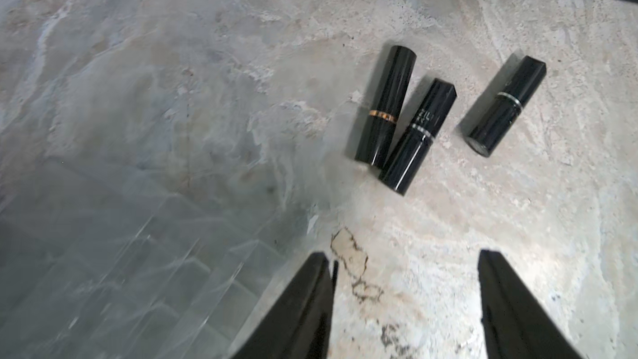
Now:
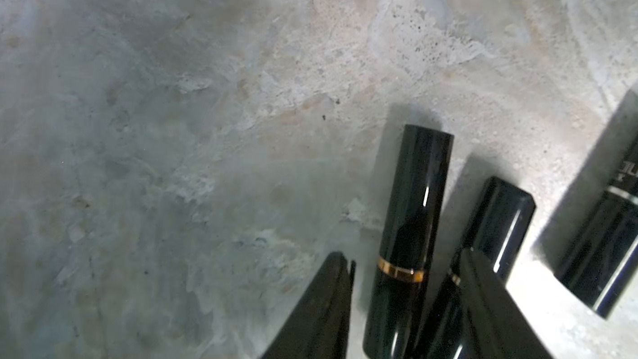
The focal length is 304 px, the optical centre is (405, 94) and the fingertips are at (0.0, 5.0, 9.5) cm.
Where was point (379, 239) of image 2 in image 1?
[368, 113]
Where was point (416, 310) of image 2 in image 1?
[388, 136]
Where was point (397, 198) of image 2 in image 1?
[383, 80]
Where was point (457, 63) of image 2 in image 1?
[421, 27]
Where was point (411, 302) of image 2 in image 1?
[387, 129]
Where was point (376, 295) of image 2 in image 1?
[367, 128]
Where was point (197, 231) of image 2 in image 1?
[258, 97]
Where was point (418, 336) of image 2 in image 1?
[388, 155]
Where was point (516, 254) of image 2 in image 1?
[444, 115]
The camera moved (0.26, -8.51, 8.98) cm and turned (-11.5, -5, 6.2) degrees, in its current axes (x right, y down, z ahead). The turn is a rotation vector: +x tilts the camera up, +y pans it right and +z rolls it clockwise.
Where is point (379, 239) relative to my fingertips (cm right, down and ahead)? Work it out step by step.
In image 1: (368, 113)
Lens distortion: small
With the camera's turn undone = (368, 113) rotated by (11.5, 5, -6.2) degrees = (394, 54)
Parallax in y = 54 - 239 = -185 px
Pixels from centre = 54 - 94 = -40 px
Depth = (focal length * move down - pixels from centre * move ahead) / parallax = (304 * (-8.51) - (-40) * 8.98) / (-185) = (-2587.04 - (-359.2)) / (-185) = -2227.84 / (-185) = 12.0 cm
Right of the camera ≈ -1.0 cm
Down from the camera ≈ 5.4 cm
Offset = (right, down, depth) - fingertips = (-1.0, 5.4, 12.0) - (0.0, 5.0, 9.5) = (-1.0, 0.4, 2.5) cm
Between the fingers? no
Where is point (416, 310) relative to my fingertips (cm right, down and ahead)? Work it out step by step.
In image 1: (388, 136)
Lens distortion: small
With the camera's turn undone = (388, 136) rotated by (11.5, 5, -6.2) degrees = (416, 75)
Parallax in y = 75 - 310 = -235 px
Pixels from centre = 75 - 94 = -19 px
Depth = (focal length * move down - pixels from centre * move ahead) / parallax = (304 * (-8.51) - (-19) * 8.98) / (-235) = (-2587.04 - (-170.62)) / (-235) = -2416.42 / (-235) = 10.3 cm
Right of the camera ≈ 0.4 cm
Down from the camera ≈ 6.8 cm
Offset = (right, down, depth) - fingertips = (0.4, 6.8, 10.3) - (0.0, 5.0, 9.5) = (0.4, 1.8, 0.8) cm
Between the fingers? no
